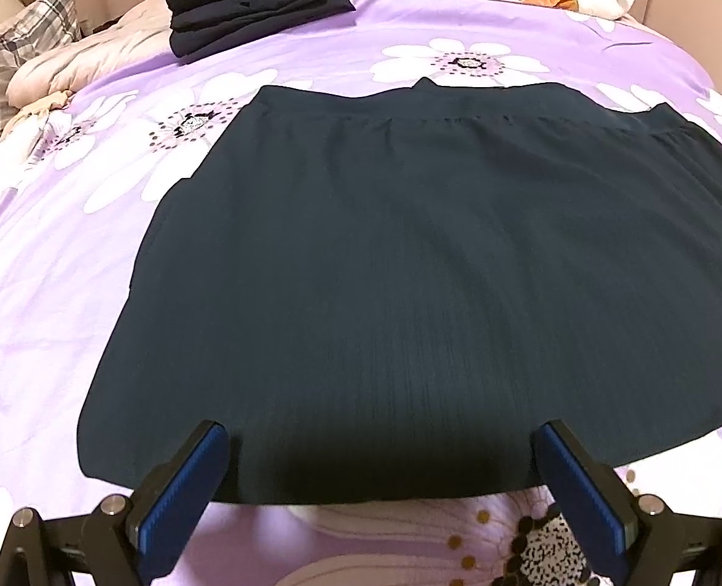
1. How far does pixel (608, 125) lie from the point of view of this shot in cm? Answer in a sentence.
Relative to the camera, pixel (608, 125) sits at a depth of 25.1 centimeters.
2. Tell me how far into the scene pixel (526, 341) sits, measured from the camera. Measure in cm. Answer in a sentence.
The estimated depth of pixel (526, 341) from the camera is 14.5 centimeters.
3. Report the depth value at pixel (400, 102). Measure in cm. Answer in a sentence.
The z-distance from the camera to pixel (400, 102) is 27.8 centimeters.
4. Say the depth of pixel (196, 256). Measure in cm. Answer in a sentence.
From the look of it, pixel (196, 256) is 17.6 centimeters from the camera.
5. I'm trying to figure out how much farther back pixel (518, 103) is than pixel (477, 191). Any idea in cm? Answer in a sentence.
The extra depth of pixel (518, 103) over pixel (477, 191) is 6.6 centimeters.
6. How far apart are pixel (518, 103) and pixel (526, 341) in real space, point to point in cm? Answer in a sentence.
Pixel (518, 103) and pixel (526, 341) sit about 22.7 centimeters from each other.
